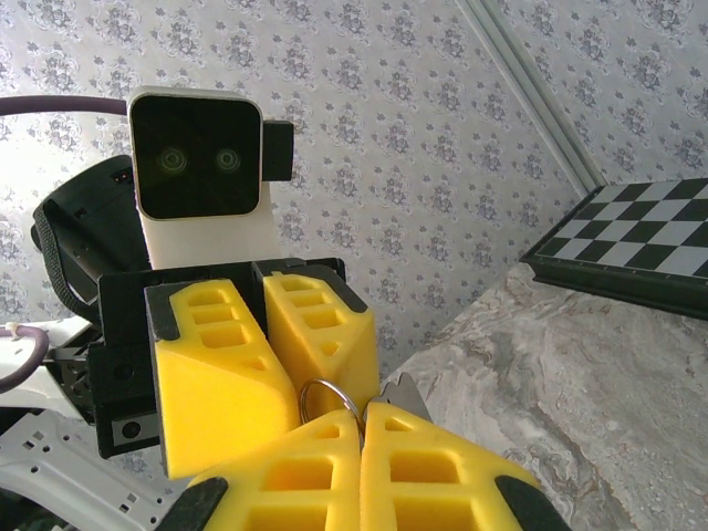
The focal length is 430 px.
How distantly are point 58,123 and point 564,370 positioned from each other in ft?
2.532

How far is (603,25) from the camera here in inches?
22.47

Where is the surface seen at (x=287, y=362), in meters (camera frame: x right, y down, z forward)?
(-0.019, 0.027, 0.122)

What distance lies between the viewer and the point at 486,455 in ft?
0.229

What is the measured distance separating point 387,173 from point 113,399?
25.30 inches

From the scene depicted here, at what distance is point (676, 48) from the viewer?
51.3 cm

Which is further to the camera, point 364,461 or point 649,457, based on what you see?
point 649,457

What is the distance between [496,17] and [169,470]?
80.8 centimetres

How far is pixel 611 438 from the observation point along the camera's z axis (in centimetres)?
38.0

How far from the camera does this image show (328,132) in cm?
71.2

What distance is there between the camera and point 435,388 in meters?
0.616

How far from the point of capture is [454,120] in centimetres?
74.7

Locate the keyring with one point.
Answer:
[328,383]

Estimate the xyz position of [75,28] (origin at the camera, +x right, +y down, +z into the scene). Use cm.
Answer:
(-41.0, -34.9, 62.7)

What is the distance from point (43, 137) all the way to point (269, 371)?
735 millimetres

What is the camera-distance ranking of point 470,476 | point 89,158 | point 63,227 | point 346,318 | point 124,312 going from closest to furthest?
point 470,476
point 346,318
point 124,312
point 63,227
point 89,158

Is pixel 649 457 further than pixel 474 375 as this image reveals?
No

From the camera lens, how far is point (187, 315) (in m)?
0.116
